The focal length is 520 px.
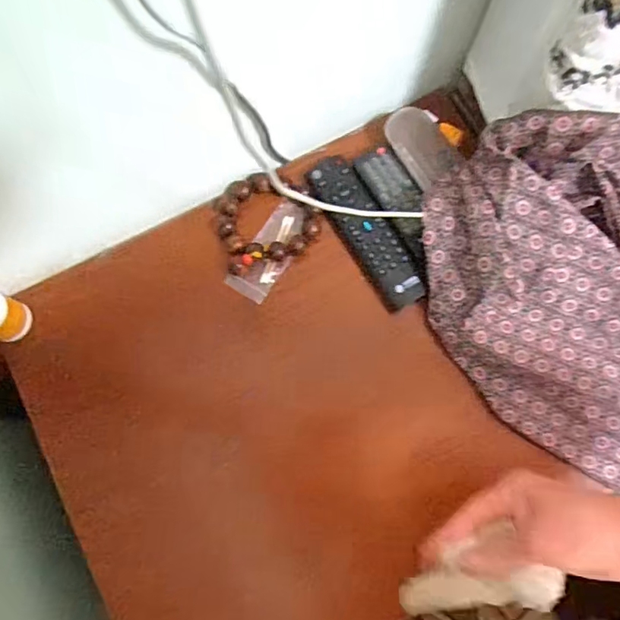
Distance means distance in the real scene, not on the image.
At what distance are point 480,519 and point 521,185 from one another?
259 millimetres

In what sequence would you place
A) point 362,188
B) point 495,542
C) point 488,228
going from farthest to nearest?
1. point 362,188
2. point 488,228
3. point 495,542

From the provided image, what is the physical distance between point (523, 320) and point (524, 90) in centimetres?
19.2

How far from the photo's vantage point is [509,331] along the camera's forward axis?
17.53 inches

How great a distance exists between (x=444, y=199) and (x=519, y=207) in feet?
0.204

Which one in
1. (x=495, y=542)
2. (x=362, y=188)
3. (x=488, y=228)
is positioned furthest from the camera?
(x=362, y=188)

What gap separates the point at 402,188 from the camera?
490mm

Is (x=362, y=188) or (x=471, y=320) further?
(x=362, y=188)

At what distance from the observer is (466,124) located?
1.762 feet

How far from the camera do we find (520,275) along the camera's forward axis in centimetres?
43.7

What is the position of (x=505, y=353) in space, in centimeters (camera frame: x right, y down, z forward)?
(16.7, 3.7, 44.0)

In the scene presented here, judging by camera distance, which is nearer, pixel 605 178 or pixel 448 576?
pixel 448 576

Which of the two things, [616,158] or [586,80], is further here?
[616,158]

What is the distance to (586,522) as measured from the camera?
34.1cm

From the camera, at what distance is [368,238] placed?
0.479m

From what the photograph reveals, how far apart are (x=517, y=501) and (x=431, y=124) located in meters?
0.346

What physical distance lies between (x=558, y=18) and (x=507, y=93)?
0.082m

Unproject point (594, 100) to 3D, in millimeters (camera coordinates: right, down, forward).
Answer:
(225, -165, 408)

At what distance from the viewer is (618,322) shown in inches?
16.95

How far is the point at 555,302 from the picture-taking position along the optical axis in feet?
1.447

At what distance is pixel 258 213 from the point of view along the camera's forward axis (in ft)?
1.651

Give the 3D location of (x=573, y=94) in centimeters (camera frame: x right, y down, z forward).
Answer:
(20.3, -16.6, 39.8)

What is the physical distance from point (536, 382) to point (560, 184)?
0.174m
